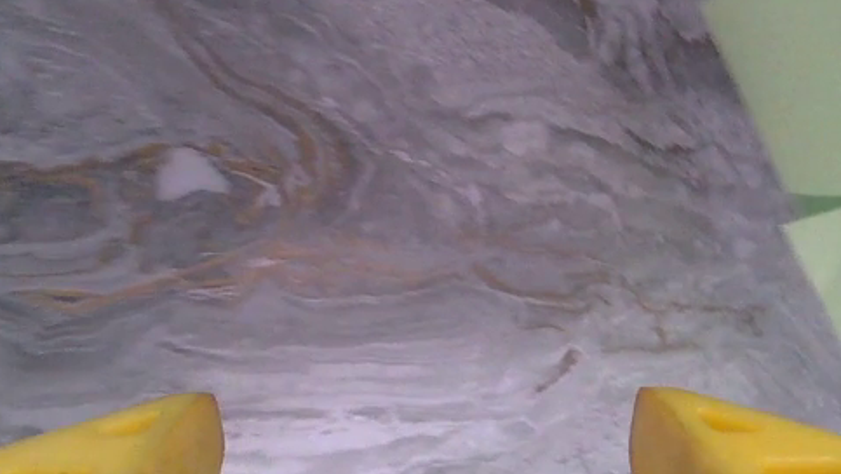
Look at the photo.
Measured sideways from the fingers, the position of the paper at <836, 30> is 15 cm right.
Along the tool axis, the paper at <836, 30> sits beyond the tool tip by 17 cm.
